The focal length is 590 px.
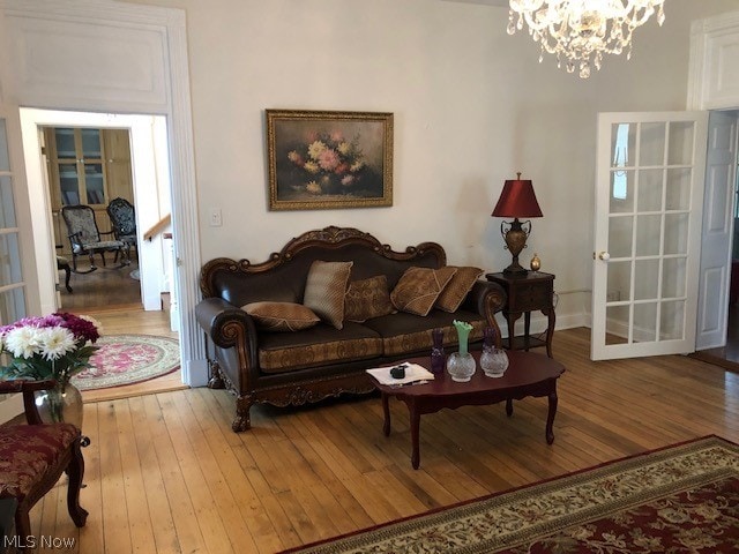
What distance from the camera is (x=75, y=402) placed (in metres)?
2.76

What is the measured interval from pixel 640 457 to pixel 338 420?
5.50 ft

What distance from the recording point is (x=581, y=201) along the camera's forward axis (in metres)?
5.39

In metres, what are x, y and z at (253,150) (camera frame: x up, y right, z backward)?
(0.89, -0.82, -4.16)

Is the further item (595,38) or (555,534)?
(595,38)

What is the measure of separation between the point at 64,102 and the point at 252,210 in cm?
134

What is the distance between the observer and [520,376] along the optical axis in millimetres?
3109

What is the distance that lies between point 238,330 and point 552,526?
6.38 ft

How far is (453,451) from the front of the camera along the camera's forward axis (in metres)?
3.13

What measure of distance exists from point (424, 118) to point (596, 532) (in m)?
3.29

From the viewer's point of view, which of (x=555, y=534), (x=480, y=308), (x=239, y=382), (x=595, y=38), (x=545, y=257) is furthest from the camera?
(x=545, y=257)

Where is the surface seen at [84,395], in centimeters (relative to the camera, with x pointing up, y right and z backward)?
(-81, -194, -402)

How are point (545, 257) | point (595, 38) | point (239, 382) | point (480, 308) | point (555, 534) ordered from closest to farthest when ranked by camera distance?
point (555, 534) → point (595, 38) → point (239, 382) → point (480, 308) → point (545, 257)

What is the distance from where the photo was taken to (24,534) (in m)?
1.90

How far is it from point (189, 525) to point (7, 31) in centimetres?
301

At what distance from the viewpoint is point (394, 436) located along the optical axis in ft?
10.9

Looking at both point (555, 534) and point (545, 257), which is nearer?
point (555, 534)

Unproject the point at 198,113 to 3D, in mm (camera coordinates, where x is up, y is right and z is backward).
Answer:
(1102, -1156, -3967)

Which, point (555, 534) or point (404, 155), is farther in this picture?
point (404, 155)

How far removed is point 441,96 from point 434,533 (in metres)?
3.42

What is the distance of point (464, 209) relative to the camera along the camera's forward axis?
4.95 metres

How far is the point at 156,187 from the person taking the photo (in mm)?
6828

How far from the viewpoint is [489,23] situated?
481 centimetres
